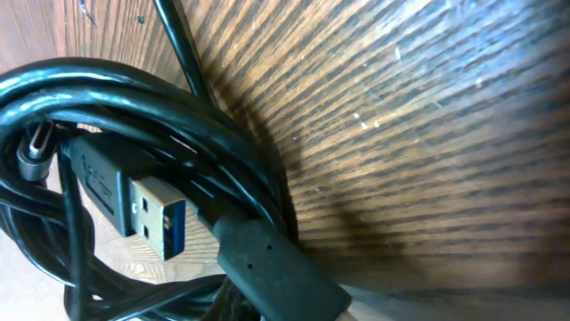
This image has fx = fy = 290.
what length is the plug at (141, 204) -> In the real world, the longest dimension of the plug at (141, 204) is about 4.5 centimetres.
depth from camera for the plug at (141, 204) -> The range from the camera to the plug at (141, 204) is 7.5 centimetres.
